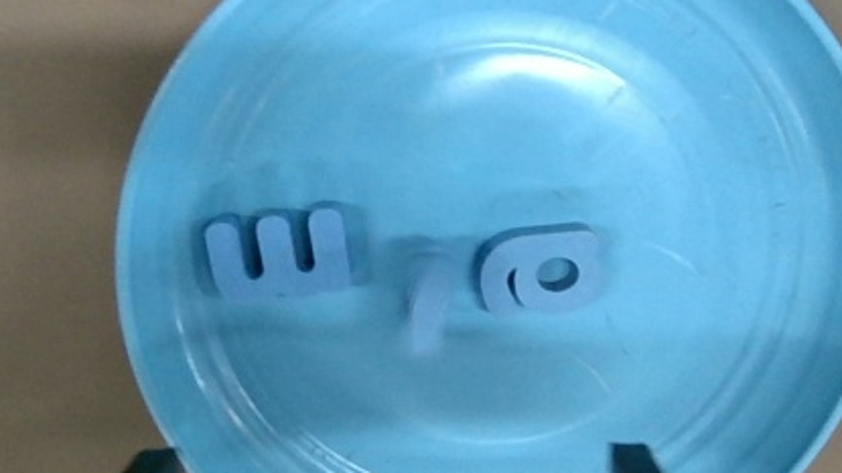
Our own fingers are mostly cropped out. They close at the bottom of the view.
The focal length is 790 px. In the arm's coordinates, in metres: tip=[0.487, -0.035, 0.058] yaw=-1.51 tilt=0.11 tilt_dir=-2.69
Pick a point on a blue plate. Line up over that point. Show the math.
Blue plate: pixel (508, 187)
Where the gripper would land: (397, 348)
Error right in the picture ≈ 0.031 m
Error up in the picture ≈ 0.045 m
Picture right, in the arm's axes = (cos(yaw), sin(yaw)) = (cos(-1.51), sin(-1.51)) = (0.061, -0.998)
Picture up, in the arm's axes = (-sin(yaw), cos(yaw)) = (0.998, 0.061)
Move = error right × picture right + error up × picture up = 0.031 × (0.061, -0.998) + 0.045 × (0.998, 0.061) = (0.047, -0.028) m
Goal = tip + move = (0.487, -0.035) + (0.047, -0.028) = (0.534, -0.063) m
Length of the move = √(0.047² + (-0.028)²) = 0.055 m
Lined up already (within 0.02 m)? 0.055 ≥ 0.02, so no
